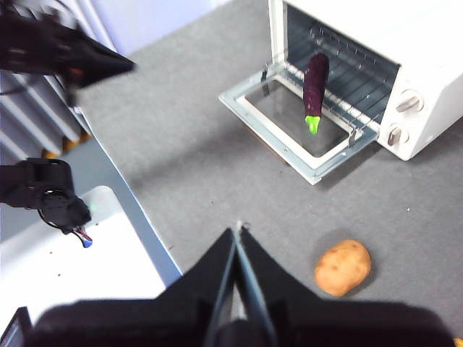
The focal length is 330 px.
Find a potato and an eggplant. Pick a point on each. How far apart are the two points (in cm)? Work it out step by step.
Potato: pixel (343, 267), depth ~ 45.7 cm
Eggplant: pixel (315, 74), depth ~ 59.4 cm
Offset across the image ~ 31.3 cm
Depth offset = 59.4 - 45.7 = 13.7 cm
Total distance = sqrt(offset across the image**2 + depth offset**2) = sqrt(31.3**2 + 13.7**2) = 34.2 cm
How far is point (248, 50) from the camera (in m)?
0.822
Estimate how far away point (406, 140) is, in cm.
53.5
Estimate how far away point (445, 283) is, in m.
0.480
